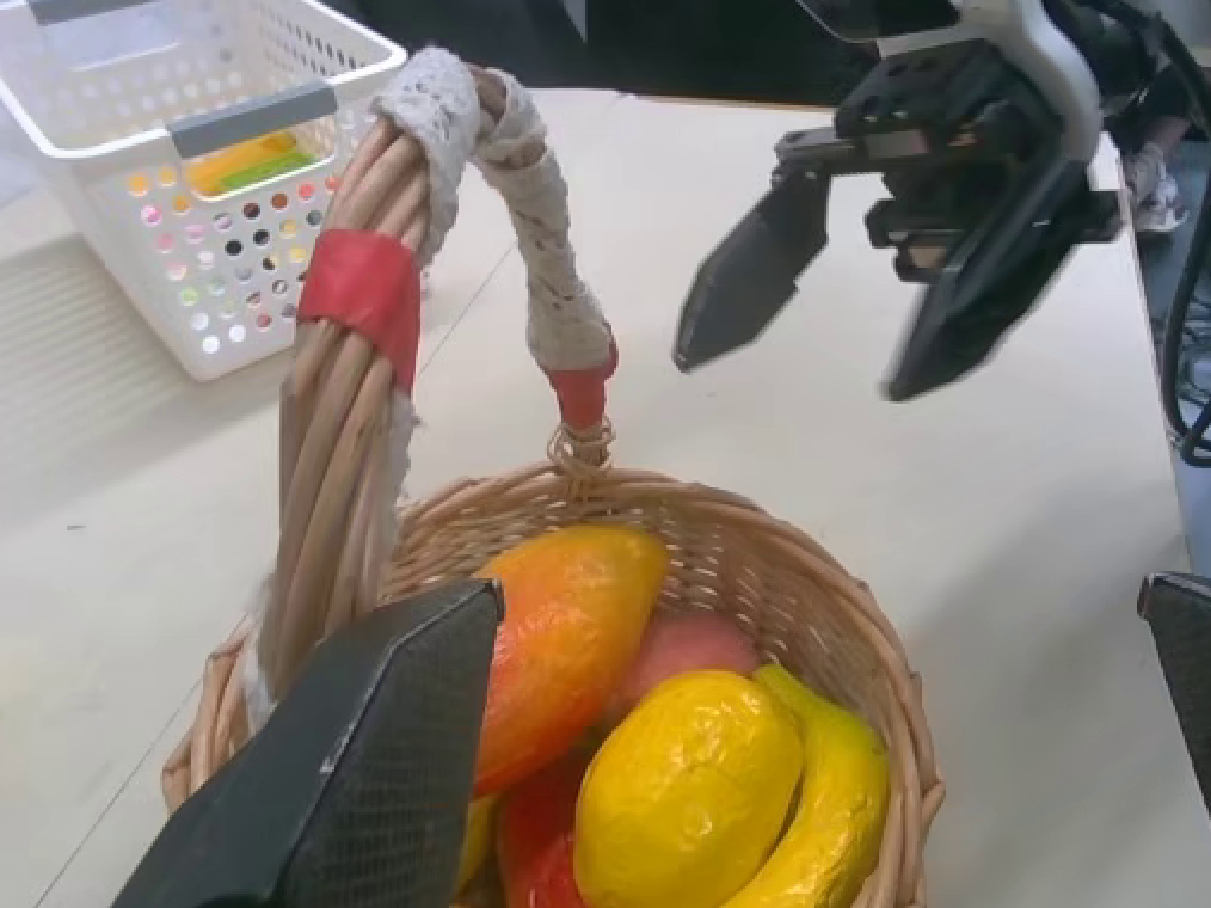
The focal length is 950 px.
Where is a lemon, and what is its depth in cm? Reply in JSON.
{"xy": [693, 780], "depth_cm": 23.6}
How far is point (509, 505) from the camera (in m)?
0.312
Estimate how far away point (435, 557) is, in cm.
30.4
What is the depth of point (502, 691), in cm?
26.1
